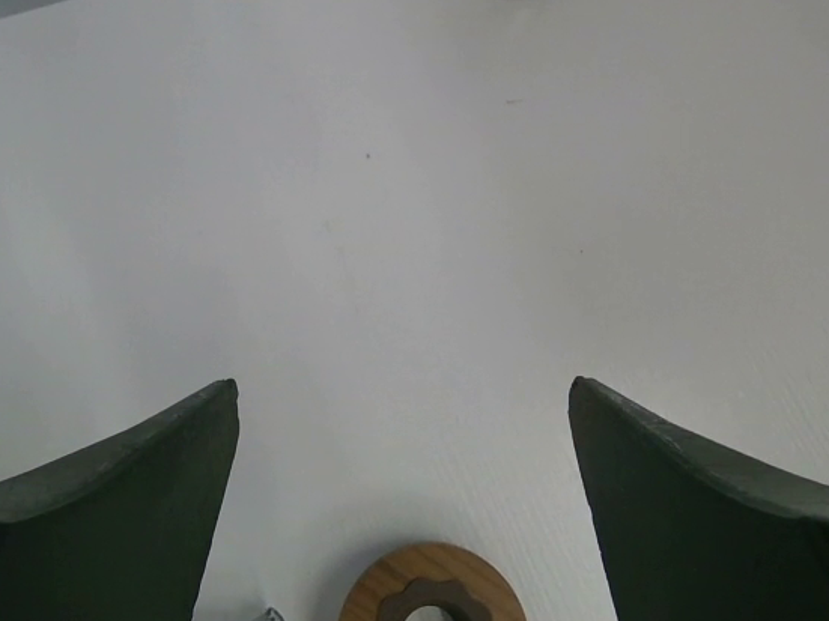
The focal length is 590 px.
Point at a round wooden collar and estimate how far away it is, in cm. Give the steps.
Position in the image: (423, 575)
Edges: (343, 609), (522, 609)
Size in the image = 522 - 343 = 179 px
Actual size ~ 9.2 cm
Depth = focal length * actual size / size in the image = 590 * 9.2 / 179 = 30.3 cm
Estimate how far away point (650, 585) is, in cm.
10.0
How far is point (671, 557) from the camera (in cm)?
9.2
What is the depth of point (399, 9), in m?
0.41
